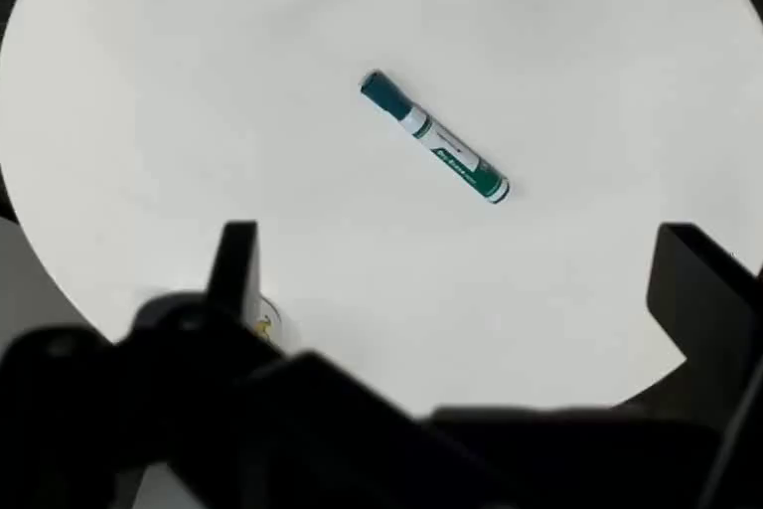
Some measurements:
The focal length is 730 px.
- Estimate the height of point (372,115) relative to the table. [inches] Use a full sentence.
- Relative to the table, the height of point (372,115) is 0.0 in.
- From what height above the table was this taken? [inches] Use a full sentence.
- The lens's height over the table is 17.8 in.
